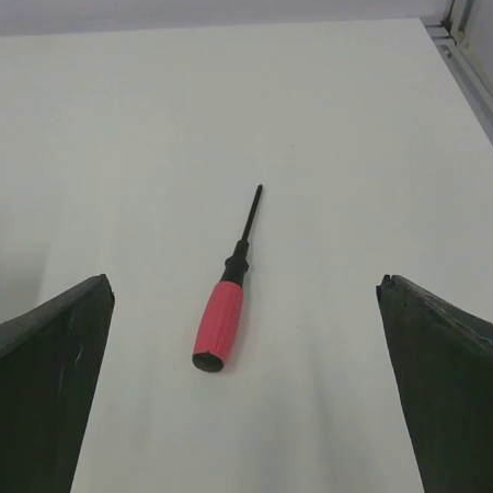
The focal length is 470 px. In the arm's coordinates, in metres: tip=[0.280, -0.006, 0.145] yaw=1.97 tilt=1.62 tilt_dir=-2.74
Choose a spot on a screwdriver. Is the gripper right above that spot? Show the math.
Screwdriver: at (218, 328)
Going straight down, the gripper lands at: (255, 440)
Gap right in the picture ≈ -0.021 m
Gap up in the picture ≈ 0.058 m
Picture right, in the arm's axes = (cos(yaw), sin(yaw)) = (cos(1.97), sin(1.97)) = (-0.389, 0.921)
Picture up, in the arm's axes = (-sin(yaw), cos(yaw)) = (-0.921, -0.389)
Move = gap right * picture right + gap up * picture up = -0.021 * (-0.389, 0.921) + 0.058 * (-0.921, -0.389) = (-0.045, -0.042) m
New position = tip + move = (0.280, -0.006) + (-0.045, -0.042) = (0.235, -0.048) m
Length of the move = sqrt((-0.045)^2 + (-0.042)^2) = 0.062 m
Lined up (within 0.02 m)? 0.062 >= 0.02, so no
